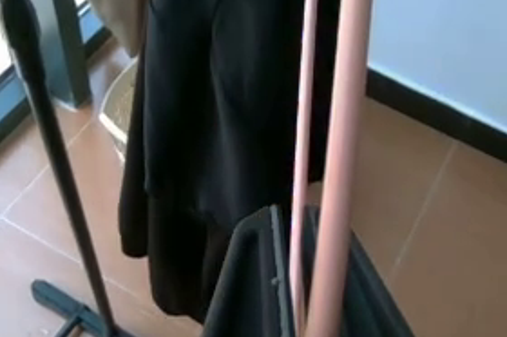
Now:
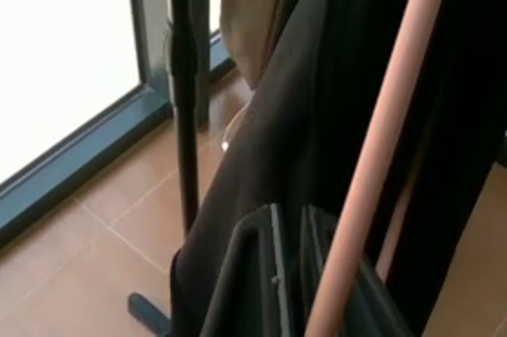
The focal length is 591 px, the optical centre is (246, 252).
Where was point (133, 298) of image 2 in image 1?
[36, 284]
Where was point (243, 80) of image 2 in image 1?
[121, 48]
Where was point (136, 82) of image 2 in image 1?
[8, 63]
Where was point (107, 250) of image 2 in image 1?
[3, 240]
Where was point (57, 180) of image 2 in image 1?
out of view
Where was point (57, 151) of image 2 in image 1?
out of view
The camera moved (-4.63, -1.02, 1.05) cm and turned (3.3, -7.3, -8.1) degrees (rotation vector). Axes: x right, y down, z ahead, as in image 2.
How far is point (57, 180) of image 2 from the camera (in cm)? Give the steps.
In image 1: out of view, so can't triangulate
Estimated depth ≈ 141.8 cm
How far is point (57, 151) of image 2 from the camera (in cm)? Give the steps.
In image 1: out of view, so can't triangulate
Estimated depth ≈ 147.5 cm
